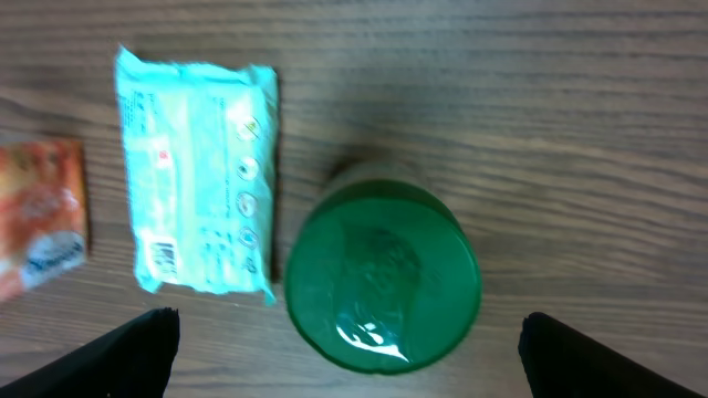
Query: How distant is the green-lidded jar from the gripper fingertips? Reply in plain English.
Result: 2 cm from the fingertips.
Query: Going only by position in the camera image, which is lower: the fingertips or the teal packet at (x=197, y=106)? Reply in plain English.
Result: The fingertips are lower in the camera image.
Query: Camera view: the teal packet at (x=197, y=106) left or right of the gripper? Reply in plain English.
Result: Left!
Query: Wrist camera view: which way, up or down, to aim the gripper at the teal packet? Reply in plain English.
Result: Looks like up.
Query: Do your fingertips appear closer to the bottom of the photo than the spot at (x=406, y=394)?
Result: No.
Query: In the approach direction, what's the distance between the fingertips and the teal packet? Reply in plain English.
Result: 10 cm along the approach axis.
